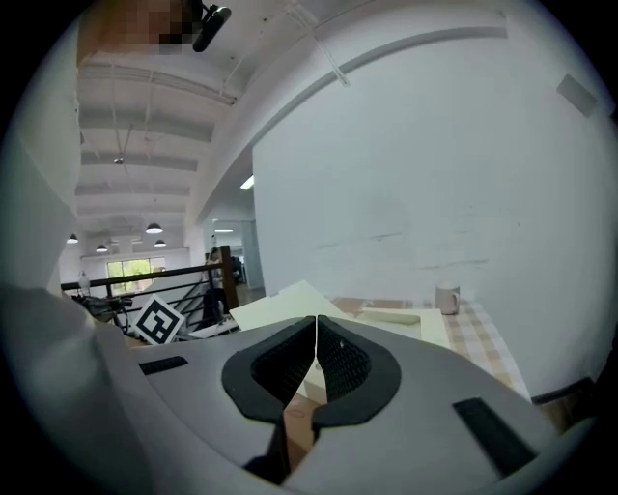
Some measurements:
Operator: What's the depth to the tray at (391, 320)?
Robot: 38.9cm
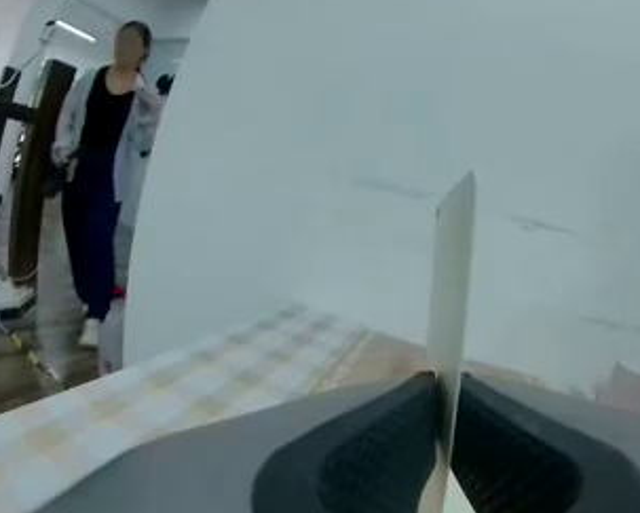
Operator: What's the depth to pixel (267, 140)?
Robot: 72.5cm
